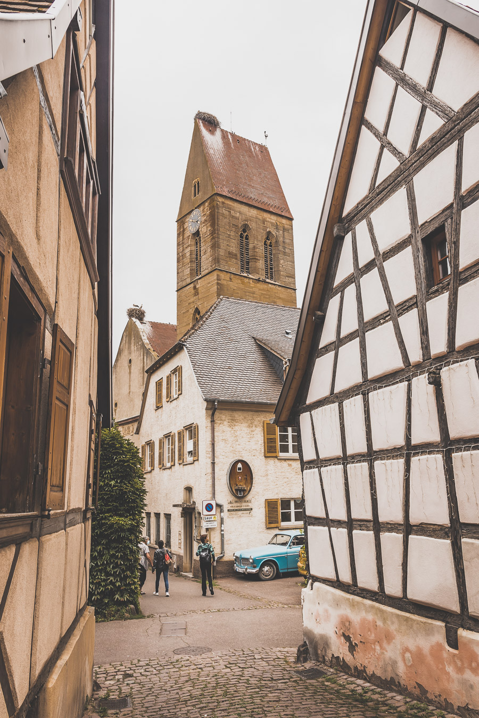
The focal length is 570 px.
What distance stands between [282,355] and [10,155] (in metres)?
21.3

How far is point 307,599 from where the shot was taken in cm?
845

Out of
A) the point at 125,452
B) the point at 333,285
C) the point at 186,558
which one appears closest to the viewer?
the point at 333,285

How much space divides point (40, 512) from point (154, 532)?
23699 millimetres

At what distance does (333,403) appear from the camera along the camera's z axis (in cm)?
802

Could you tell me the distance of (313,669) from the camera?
7699 millimetres

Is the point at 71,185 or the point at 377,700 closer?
the point at 71,185

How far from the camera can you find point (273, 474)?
21.0 metres

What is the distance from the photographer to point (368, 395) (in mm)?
7137

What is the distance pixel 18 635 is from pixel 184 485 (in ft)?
63.8

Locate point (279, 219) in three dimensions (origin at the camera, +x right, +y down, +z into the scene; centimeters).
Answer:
(302, -1061, 4322)

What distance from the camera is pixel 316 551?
840 cm

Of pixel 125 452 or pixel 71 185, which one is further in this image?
pixel 125 452

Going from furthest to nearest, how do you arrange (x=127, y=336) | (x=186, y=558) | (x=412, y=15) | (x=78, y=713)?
(x=127, y=336), (x=186, y=558), (x=412, y=15), (x=78, y=713)

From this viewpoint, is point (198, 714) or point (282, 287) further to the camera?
point (282, 287)

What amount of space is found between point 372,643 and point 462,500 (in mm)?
2482

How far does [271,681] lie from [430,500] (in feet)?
11.1

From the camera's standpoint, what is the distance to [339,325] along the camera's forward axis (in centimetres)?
800

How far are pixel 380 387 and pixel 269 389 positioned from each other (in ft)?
49.8

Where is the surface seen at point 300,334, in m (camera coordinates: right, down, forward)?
(0.94, -0.37, 8.66)

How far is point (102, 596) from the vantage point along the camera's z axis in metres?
12.5

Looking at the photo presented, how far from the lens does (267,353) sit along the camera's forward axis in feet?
79.3

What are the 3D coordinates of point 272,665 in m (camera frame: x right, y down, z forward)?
(0.48, 4.38, 8.09)
